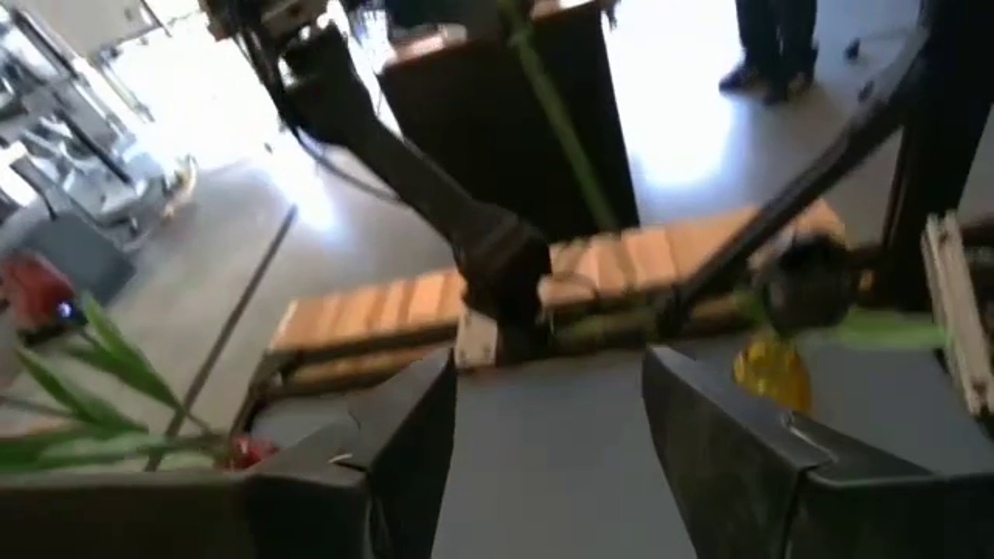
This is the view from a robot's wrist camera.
If a box is put right beside the yellow vase on its left-hand side in the picture, is it horizontally closer to the leaf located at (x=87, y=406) than the yellow vase is?
yes
To keep a tool well away from the leaf, on which side of the yellow vase should it wait, left or right in the image?
right
